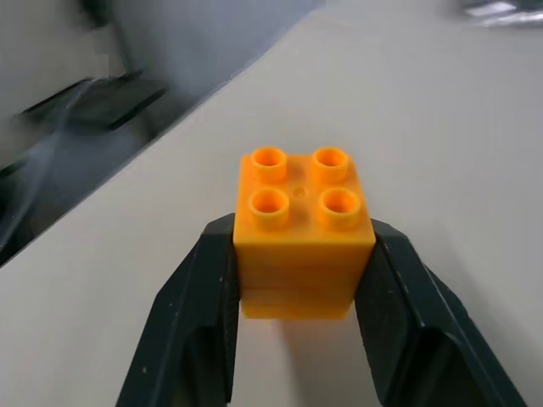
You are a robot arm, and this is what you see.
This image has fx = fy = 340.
the spot at pixel column 483, row 23 or the spot at pixel column 298, row 234 in front: The spot at pixel column 298, row 234
the spot at pixel column 303, row 206 or the spot at pixel column 109, row 183 in front: The spot at pixel column 303, row 206
the spot at pixel column 79, row 57 or the spot at pixel column 310, row 376 in front: The spot at pixel column 310, row 376
distance between the spot at pixel column 276, row 207 and the orange-yellow brick at column 301, row 228: 9 mm
distance from camera to the orange-yellow brick at column 301, row 228: 76 mm
the spot at pixel column 276, row 207 distance from lens: 80 mm
straight-line distance the spot at pixel column 298, row 234 to the spot at pixel column 109, row 183: 131 mm
